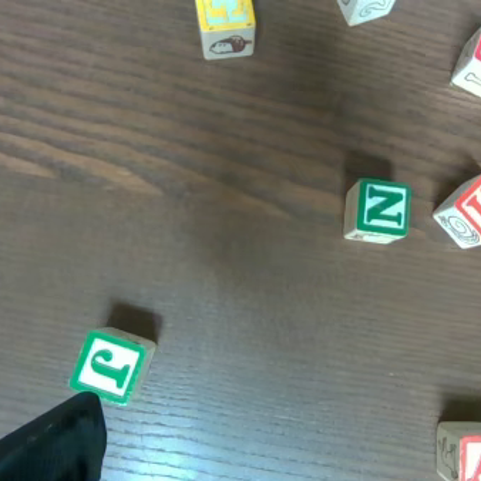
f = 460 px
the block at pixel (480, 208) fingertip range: 202mm
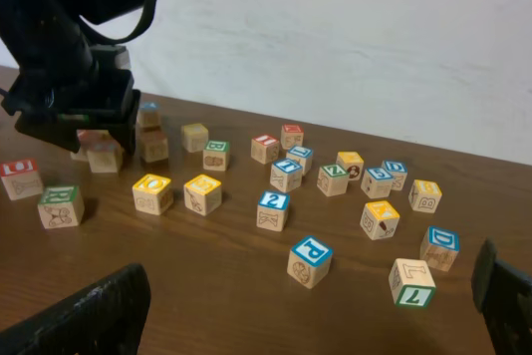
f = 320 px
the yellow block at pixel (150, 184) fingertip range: 305mm
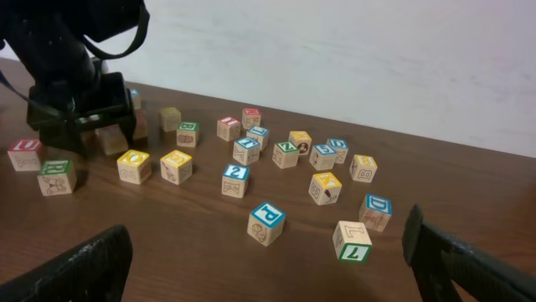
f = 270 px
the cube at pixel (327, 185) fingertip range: 278mm
